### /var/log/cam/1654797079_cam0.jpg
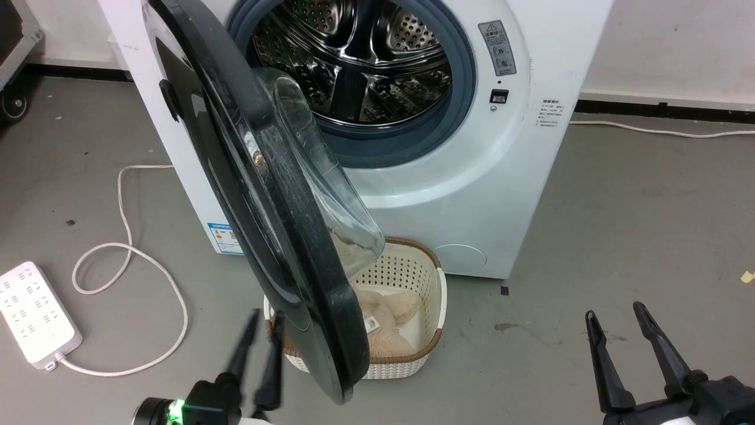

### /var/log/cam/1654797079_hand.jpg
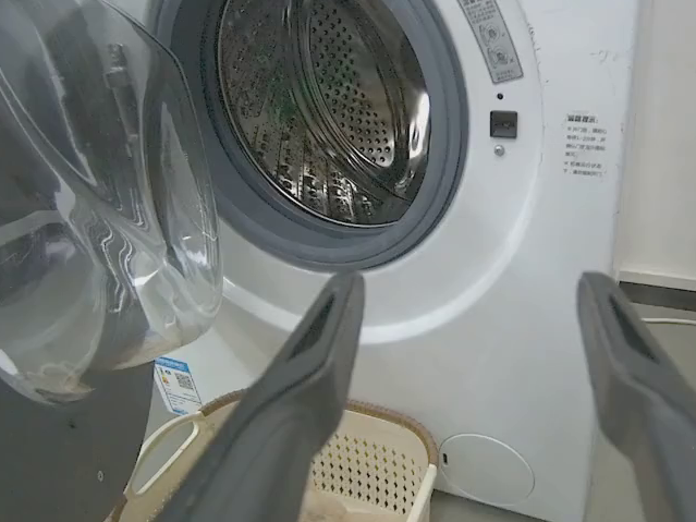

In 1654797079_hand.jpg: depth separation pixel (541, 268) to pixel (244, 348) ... 258 mm
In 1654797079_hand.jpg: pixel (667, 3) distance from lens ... 716 mm
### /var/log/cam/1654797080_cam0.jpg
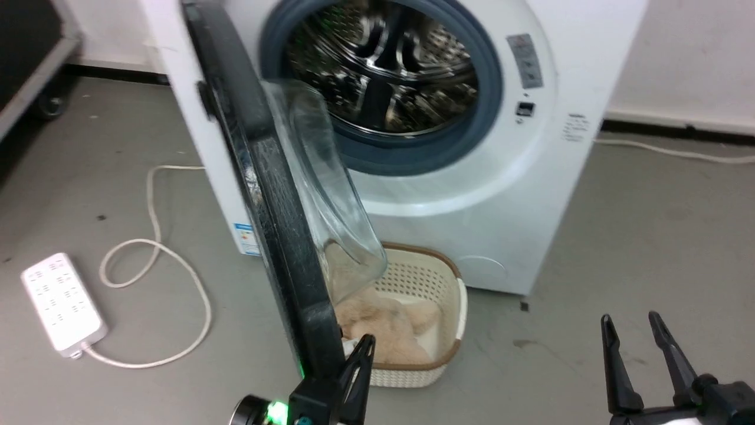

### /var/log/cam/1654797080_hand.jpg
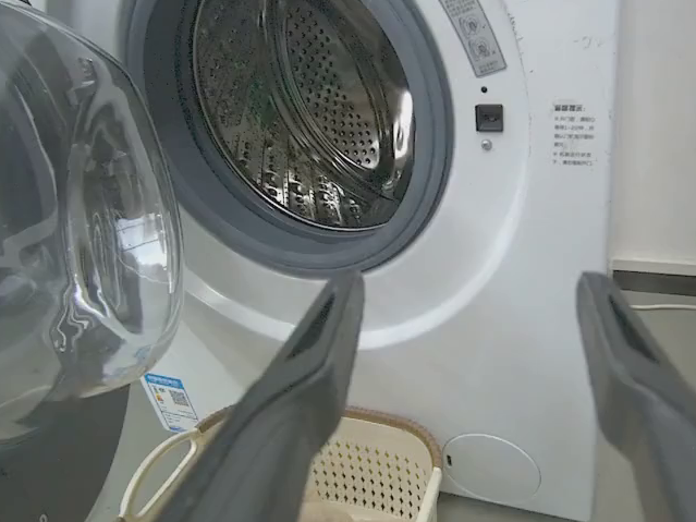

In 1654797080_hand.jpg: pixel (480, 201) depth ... 447 mm
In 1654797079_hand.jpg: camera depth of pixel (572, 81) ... 356 mm
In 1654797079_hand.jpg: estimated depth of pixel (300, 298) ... 622 mm
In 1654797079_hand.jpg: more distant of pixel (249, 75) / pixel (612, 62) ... pixel (249, 75)
